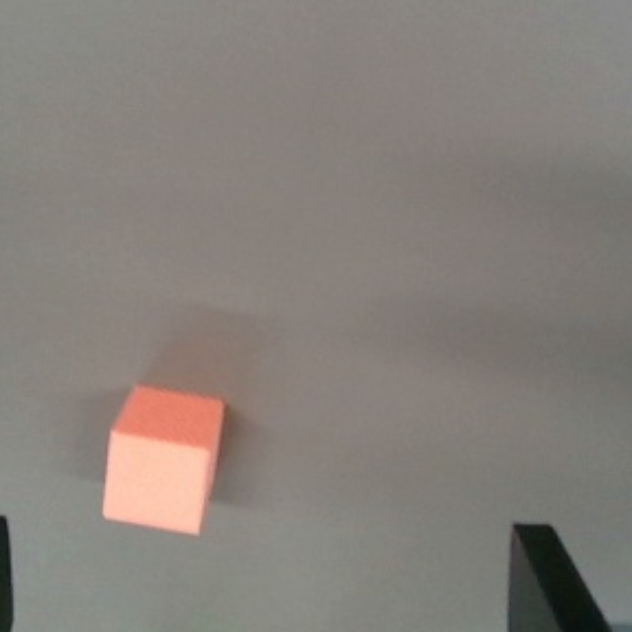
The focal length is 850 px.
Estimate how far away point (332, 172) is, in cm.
51.1
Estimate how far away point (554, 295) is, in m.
0.532
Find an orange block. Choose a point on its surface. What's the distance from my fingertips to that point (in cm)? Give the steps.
Where the fingertips would meet: pixel (267, 538), depth ≈ 16.4 cm
Orange block: pixel (163, 457), depth ≈ 51.2 cm
Forward = object depth − fingertip depth = 51.2 − 16.4 = 34.8 cm
Right of the fingertips ≈ -8.6 cm
Down from the fingertips ≈ 7.8 cm
Distance = √(forward² + right² + down²) = √(34.8² + (-8.6)² + 7.8²) = 36.7 cm
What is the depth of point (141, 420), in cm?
53.0
